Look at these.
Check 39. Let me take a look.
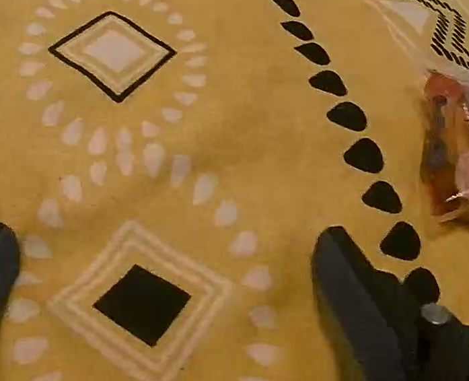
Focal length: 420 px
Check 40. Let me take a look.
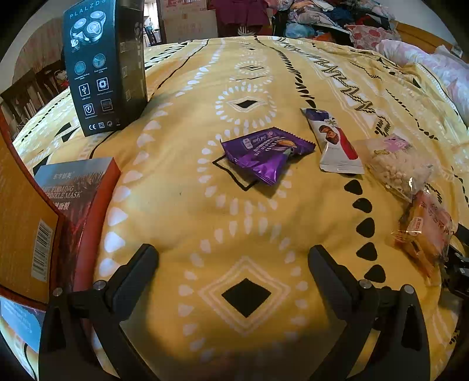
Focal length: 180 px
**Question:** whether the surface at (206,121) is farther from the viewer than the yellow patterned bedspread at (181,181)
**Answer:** Yep

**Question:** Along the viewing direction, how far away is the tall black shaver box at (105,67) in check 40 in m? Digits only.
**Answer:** 0.116

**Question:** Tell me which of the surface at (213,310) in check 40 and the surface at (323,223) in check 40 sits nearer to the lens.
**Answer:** surface at (213,310) in check 40

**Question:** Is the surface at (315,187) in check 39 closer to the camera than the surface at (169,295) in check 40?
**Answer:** Nope

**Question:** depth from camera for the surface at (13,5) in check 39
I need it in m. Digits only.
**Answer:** 0.141

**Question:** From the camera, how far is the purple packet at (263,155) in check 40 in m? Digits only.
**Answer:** 0.130

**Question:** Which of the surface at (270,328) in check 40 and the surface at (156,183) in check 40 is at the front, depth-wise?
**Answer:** surface at (270,328) in check 40

